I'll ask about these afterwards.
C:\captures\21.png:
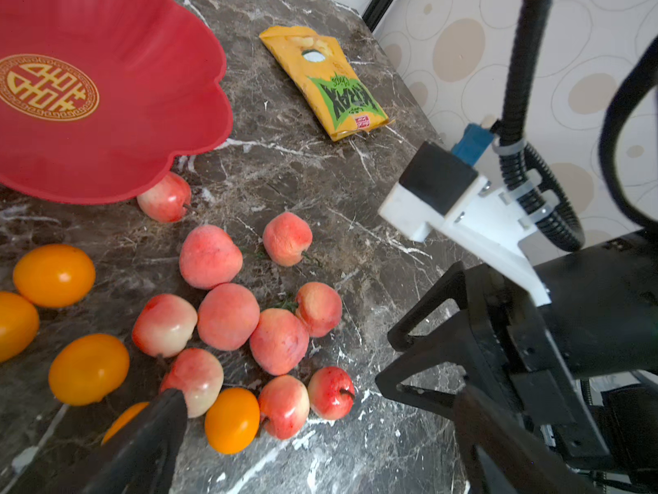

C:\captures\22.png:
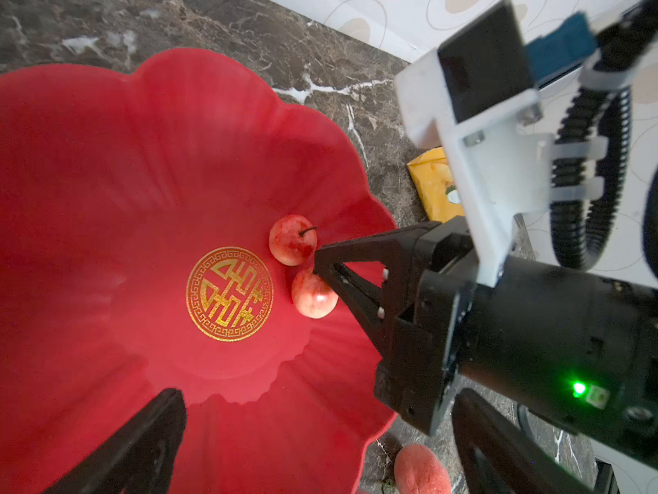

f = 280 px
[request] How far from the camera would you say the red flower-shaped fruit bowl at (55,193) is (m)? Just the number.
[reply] 0.121
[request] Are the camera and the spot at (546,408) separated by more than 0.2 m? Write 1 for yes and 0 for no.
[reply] 0
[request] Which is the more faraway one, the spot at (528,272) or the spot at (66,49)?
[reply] spot at (66,49)
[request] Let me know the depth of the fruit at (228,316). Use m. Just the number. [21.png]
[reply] 0.173
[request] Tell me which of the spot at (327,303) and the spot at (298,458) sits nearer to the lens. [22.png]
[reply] spot at (298,458)
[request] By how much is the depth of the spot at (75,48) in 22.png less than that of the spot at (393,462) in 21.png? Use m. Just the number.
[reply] 0.080
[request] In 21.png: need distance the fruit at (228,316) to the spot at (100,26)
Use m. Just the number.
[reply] 0.273
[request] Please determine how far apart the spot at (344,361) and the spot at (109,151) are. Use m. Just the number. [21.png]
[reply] 0.251
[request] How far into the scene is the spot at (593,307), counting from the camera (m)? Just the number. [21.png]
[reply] 0.132
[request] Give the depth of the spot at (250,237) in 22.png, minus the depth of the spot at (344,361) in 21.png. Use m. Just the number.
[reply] -0.049
